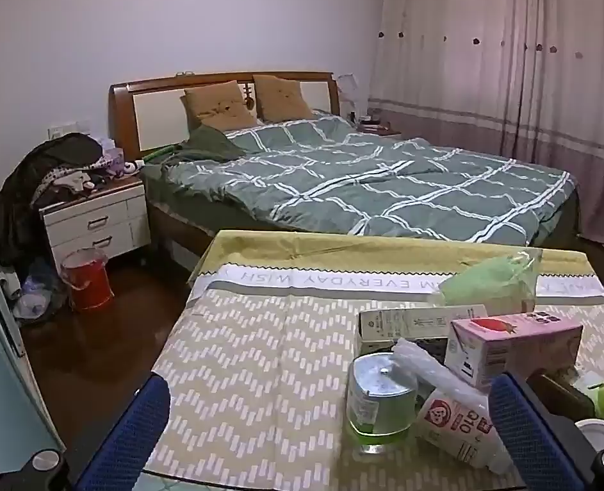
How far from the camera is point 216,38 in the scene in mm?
2432

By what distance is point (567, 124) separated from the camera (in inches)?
97.51

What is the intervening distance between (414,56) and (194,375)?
142.77 inches

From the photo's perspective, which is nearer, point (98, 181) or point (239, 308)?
point (239, 308)

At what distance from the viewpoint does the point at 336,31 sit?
3.123m

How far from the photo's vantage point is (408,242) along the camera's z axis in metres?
0.596

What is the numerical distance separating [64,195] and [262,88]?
1581mm

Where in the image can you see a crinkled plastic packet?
(437, 369)

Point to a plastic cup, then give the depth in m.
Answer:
(380, 411), 0.258 m

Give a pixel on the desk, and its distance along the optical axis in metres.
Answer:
(226, 360), 0.389 metres

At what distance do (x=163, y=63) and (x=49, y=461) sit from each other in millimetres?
2627

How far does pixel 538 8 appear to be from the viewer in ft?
7.620

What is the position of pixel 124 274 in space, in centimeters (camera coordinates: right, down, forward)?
(-100.4, 14.9, 206.6)

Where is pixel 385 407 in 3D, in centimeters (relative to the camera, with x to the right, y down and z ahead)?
(5.8, 11.4, 25.6)

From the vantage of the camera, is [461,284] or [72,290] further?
[72,290]

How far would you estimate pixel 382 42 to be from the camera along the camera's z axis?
11.241 ft

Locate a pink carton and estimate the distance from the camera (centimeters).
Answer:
(514, 347), 25.8 centimeters

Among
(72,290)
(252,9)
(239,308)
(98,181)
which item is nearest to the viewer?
(239,308)

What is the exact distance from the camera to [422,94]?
130.45 inches

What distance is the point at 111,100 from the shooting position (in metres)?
2.071

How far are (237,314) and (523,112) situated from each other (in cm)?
316.0
